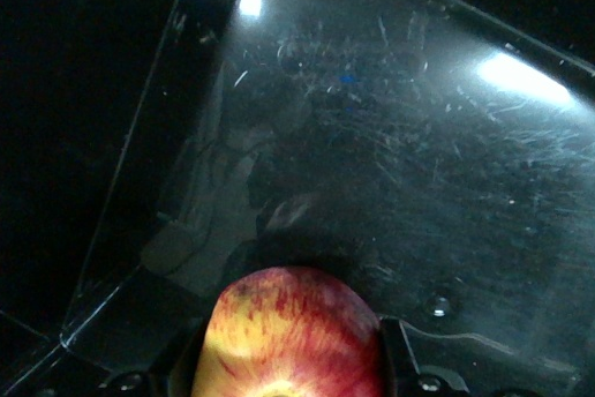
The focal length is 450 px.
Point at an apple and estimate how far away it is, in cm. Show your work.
Pixel: (288, 383)
Edges: (198, 362), (381, 362)
Size in the image = 381 - 198 = 183 px
Actual size ≈ 5.5 cm
Distance from the camera = focal length × actual size / size in the image = 450 × 5.5 / 183 = 13.5 cm
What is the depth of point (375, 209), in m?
0.184
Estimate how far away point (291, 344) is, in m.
0.128
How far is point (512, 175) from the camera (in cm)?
17.4
